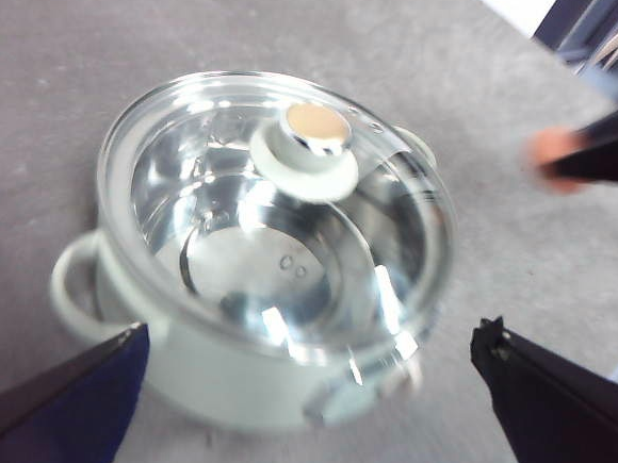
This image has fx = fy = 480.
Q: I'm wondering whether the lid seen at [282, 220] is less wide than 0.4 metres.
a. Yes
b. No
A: a
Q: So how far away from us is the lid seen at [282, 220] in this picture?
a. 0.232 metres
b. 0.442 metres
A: b
